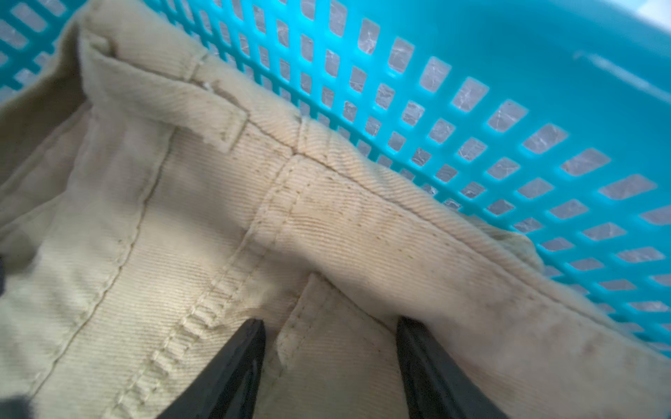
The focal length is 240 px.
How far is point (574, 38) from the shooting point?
1.91 inches

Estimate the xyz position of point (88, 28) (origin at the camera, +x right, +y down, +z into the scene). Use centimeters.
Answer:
(-7.9, -5.4, 7.6)

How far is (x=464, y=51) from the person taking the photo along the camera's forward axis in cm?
6.0

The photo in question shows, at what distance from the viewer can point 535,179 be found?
0.260 feet

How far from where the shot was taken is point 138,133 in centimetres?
9.2

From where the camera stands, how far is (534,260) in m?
0.09

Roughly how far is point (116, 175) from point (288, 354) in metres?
0.10

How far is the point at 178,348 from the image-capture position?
93mm

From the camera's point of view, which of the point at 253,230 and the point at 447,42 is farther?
the point at 253,230

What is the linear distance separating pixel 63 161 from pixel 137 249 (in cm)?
4.7

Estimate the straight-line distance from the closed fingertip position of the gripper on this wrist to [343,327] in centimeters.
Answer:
0.6

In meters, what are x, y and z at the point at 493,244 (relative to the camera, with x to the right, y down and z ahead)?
(0.055, 0.012, 0.079)

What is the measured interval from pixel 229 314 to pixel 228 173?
5.3 cm

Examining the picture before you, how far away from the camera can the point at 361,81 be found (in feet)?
0.29

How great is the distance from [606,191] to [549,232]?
21 millimetres

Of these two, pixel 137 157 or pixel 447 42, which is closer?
pixel 447 42

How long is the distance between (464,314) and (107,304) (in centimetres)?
13.7

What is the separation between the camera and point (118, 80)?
80 millimetres

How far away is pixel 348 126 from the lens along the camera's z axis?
10.2 cm

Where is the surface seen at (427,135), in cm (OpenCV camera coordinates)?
(3.5, -2.4, 8.5)

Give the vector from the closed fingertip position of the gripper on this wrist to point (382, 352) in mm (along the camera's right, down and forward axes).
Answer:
(20, 5, 0)

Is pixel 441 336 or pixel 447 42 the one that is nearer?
pixel 447 42

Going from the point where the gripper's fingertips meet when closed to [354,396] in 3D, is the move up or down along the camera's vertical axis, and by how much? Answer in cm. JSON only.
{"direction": "down", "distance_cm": 1.9}

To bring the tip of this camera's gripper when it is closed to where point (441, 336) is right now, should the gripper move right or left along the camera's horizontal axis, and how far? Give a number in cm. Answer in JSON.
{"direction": "right", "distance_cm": 4.0}

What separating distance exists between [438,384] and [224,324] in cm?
7.9
